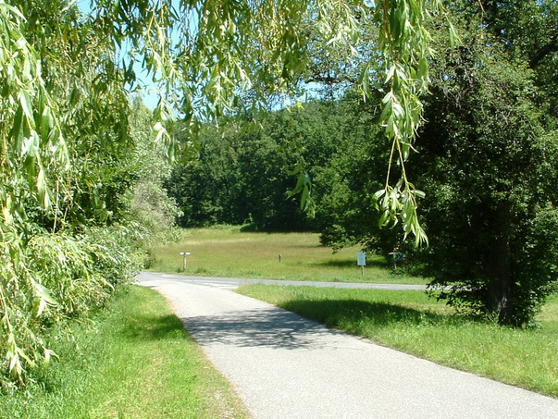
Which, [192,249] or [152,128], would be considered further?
[192,249]

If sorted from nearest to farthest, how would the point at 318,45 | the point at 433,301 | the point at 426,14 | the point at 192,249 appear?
1. the point at 426,14
2. the point at 318,45
3. the point at 433,301
4. the point at 192,249

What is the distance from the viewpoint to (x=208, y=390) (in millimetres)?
7696

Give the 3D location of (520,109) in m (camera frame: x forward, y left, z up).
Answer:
(11.71, -4.54, 1.88)

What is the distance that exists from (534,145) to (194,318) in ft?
29.8

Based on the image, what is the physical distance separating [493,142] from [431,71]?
6.42ft

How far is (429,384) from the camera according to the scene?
25.3 feet

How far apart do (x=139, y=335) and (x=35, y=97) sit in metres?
10.2

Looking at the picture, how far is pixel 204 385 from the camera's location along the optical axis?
26.3 ft

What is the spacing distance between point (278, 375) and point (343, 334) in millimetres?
3908

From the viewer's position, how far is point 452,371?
8.48m

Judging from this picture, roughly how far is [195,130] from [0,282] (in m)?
2.38

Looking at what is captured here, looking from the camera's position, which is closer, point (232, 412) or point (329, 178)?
point (232, 412)

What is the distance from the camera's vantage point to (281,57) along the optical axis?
19.4 feet

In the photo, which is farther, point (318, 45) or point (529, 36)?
point (529, 36)

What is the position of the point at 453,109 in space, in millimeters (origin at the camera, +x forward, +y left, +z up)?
(12671, -3563, 2038)

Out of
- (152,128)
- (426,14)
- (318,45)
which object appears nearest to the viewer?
(152,128)

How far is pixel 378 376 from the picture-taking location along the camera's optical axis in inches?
324

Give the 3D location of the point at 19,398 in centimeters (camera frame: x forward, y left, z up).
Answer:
(618, 261, -190)

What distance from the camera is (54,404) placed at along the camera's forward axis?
6495mm

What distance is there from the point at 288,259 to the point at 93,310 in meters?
40.0

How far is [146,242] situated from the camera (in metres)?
27.3

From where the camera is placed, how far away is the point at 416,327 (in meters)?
11.6
